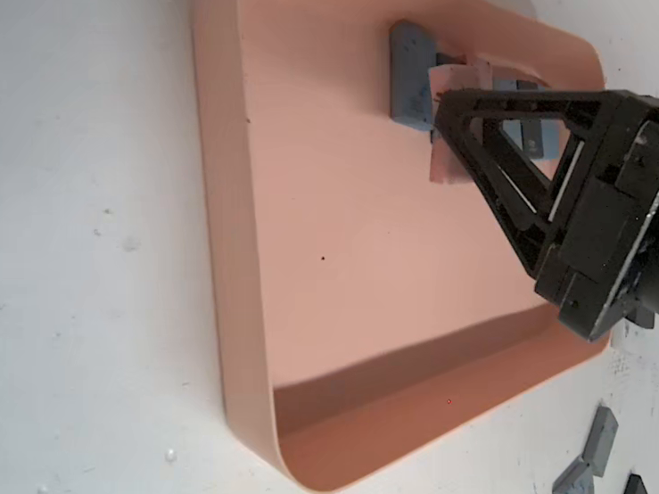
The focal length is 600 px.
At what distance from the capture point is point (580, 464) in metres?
0.416

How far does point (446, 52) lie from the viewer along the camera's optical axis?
321 millimetres

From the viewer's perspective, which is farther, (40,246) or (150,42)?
(150,42)

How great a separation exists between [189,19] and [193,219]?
0.067m

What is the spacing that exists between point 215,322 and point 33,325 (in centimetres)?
5.8

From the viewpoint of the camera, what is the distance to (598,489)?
1.441 feet

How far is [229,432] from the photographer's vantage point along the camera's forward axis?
0.239 m

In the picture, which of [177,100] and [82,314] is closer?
[82,314]

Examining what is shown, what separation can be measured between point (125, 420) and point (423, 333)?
0.148m

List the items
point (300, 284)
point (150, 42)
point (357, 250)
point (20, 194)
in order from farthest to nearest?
point (357, 250) → point (300, 284) → point (150, 42) → point (20, 194)

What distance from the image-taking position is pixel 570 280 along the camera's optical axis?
182mm

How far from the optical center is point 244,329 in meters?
0.214

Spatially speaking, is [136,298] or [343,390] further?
[343,390]

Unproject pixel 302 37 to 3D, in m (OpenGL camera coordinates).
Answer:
(-0.008, 0.082, -0.262)

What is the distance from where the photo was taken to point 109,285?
213 millimetres

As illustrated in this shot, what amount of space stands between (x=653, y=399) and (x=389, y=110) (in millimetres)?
411

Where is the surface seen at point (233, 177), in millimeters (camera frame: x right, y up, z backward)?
(-29, 21, -211)

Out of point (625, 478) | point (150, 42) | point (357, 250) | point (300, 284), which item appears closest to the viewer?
point (150, 42)

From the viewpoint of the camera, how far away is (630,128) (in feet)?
0.562

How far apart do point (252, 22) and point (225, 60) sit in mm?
45

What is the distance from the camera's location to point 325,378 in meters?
0.267

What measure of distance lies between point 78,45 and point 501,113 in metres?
0.140

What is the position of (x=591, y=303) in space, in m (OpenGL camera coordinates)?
(0.081, -0.016, -0.173)
